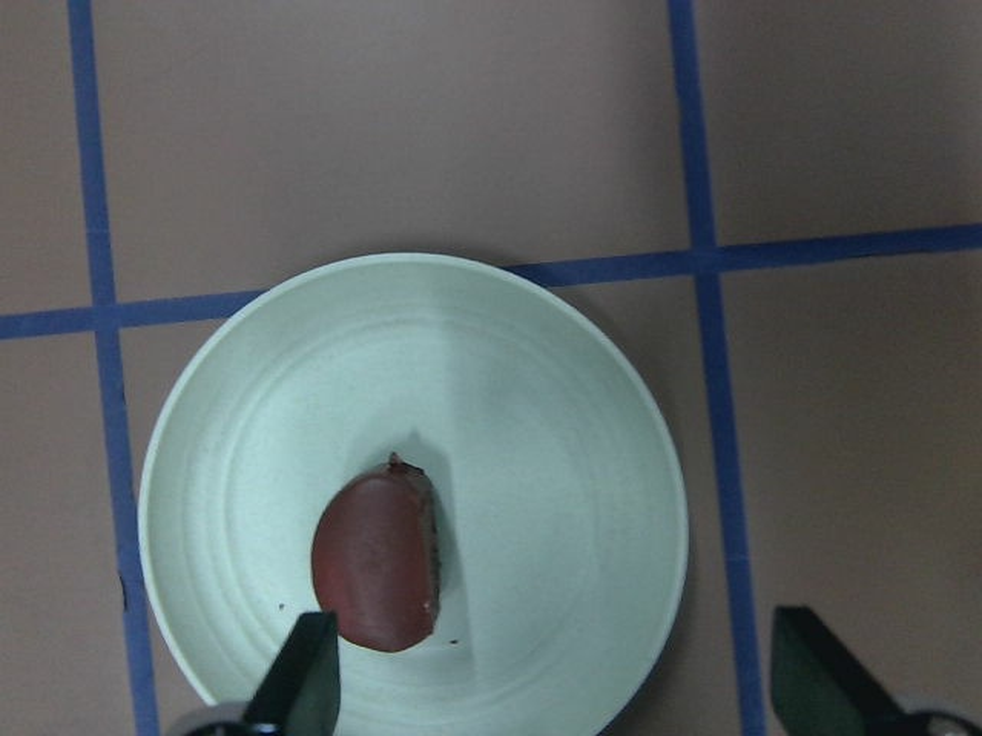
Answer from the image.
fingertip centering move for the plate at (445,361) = Left 1 inch, then up 2 inches.
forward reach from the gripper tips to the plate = 5 inches.
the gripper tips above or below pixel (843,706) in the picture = Above.
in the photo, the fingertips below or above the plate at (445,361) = Below.
